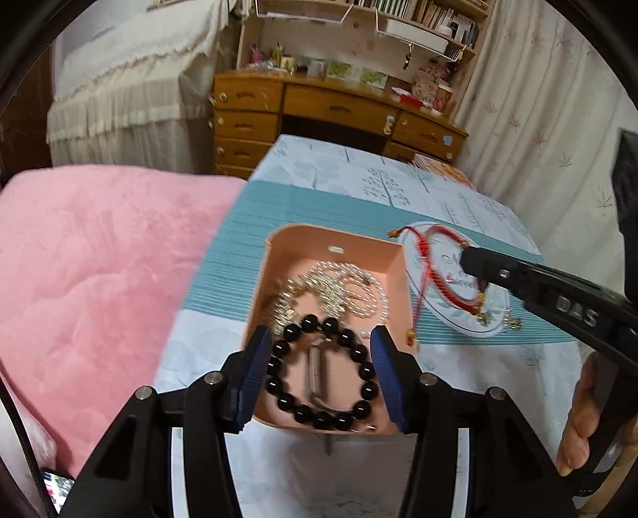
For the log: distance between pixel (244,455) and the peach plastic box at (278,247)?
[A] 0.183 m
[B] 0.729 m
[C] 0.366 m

A

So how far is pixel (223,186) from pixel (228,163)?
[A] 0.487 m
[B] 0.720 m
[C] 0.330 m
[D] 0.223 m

B

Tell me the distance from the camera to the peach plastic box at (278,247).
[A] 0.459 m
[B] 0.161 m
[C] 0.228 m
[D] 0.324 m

C

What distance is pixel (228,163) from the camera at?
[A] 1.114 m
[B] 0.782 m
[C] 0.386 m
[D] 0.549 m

A

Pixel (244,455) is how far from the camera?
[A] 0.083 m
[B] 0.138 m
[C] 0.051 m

B

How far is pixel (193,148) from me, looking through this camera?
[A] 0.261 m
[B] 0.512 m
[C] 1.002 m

C

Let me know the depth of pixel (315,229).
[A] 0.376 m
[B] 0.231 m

B

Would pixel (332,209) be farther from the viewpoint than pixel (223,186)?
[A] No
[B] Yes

A

